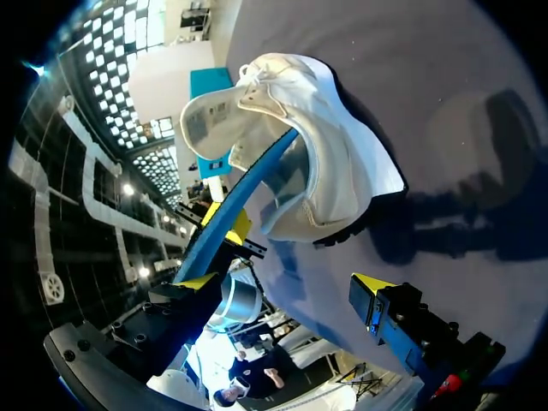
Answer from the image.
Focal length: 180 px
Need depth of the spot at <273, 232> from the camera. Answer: 5.0 in
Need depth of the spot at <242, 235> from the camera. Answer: 6.7 in
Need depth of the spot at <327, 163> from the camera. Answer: 4.7 in
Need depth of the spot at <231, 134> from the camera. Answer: 6.8 in
